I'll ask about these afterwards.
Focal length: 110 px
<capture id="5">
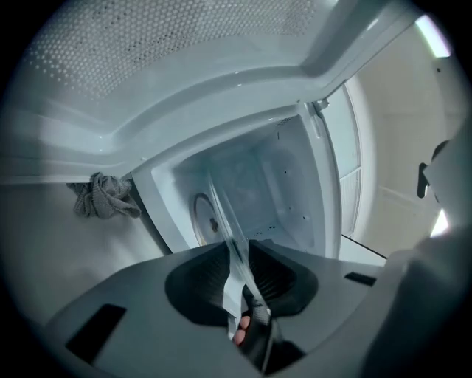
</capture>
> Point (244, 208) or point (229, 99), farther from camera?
Point (244, 208).
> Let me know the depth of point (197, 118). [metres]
0.069m.
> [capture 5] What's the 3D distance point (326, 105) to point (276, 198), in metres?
0.288m.
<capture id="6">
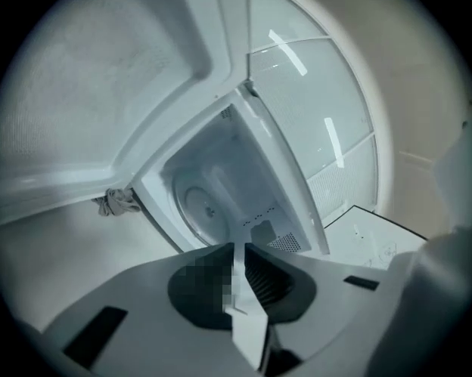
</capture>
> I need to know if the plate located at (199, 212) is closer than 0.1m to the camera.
No.
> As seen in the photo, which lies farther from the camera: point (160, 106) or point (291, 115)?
Point (291, 115).
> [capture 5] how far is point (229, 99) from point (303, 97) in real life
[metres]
0.074m.
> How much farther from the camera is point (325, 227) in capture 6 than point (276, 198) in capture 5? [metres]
0.577m.
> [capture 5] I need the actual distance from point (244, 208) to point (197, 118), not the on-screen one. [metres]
0.332m.
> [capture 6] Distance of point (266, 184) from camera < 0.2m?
No.
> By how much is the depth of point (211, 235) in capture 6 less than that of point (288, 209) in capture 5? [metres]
0.041m.
